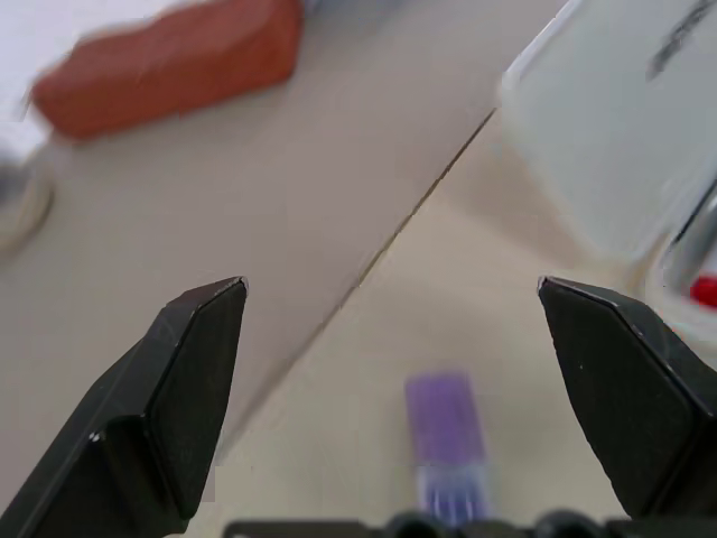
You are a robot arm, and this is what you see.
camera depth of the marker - 16 centimetres
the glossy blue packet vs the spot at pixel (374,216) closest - glossy blue packet not found
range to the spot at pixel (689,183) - 19 centimetres
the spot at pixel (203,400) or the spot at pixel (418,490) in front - the spot at pixel (203,400)
